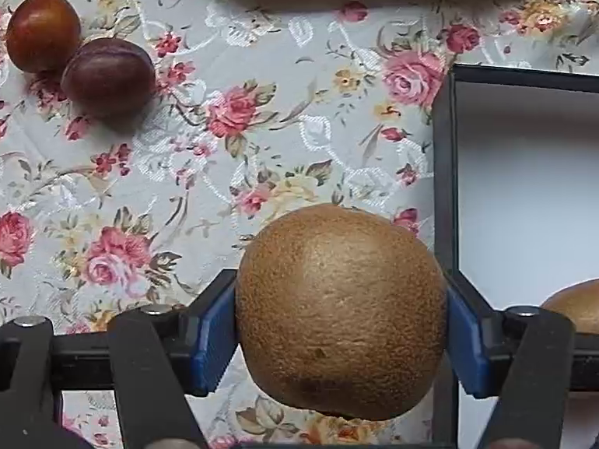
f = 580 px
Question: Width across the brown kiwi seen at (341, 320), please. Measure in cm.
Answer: 4.7

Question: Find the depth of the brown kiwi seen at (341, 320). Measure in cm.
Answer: 11.5

